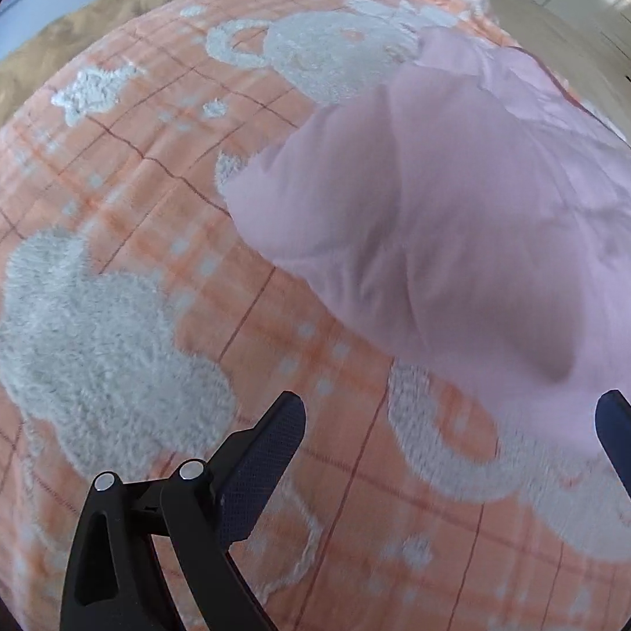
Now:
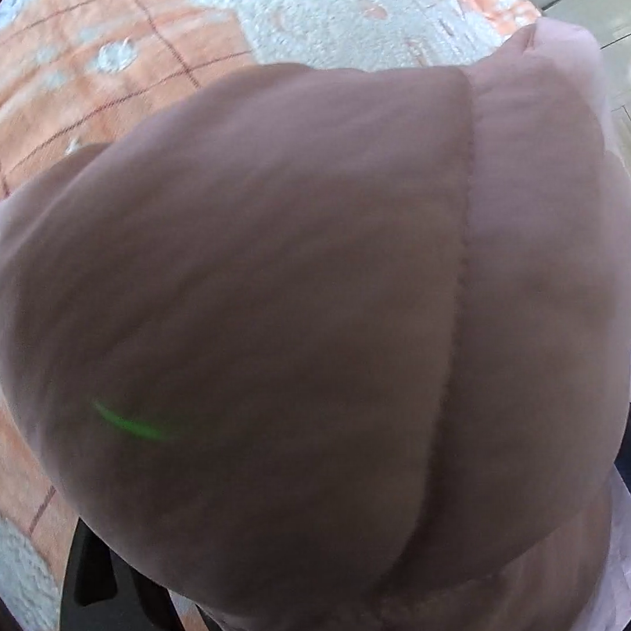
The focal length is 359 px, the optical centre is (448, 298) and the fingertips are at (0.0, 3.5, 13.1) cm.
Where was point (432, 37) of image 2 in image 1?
[401, 39]
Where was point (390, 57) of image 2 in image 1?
[378, 63]
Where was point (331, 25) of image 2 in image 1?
[332, 56]
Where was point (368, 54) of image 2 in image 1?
[364, 66]
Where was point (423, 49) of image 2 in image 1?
[398, 50]
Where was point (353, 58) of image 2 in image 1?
[356, 72]
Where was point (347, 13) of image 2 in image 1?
[338, 44]
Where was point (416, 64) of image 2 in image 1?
[395, 63]
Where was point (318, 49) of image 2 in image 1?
[333, 74]
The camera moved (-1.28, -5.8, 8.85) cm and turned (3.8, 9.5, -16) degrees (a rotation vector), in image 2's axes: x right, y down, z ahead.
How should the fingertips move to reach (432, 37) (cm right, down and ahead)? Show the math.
Same point in image 1: (401, 39)
Lens distortion: too large to triangulate
Depth ≈ 23.1 cm
Right of the camera ≈ -1.3 cm
Down from the camera ≈ -20.8 cm
From the fingertips = (right, down, depth) − fingertips = (-1.3, -20.8, 23.1) − (0.0, 3.5, 13.1) = (-1.3, -24.3, 10.0) cm
Is that point where the fingertips would close? no
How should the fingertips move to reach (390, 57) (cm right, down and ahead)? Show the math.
Same point in image 1: (378, 63)
Lens distortion: too large to triangulate
Depth ≈ 18.4 cm
Right of the camera ≈ -3.6 cm
Down from the camera ≈ -14.9 cm
From the fingertips = (right, down, depth) − fingertips = (-3.6, -14.9, 18.4) − (0.0, 3.5, 13.1) = (-3.6, -18.4, 5.3) cm
Is that point where the fingertips would close? no
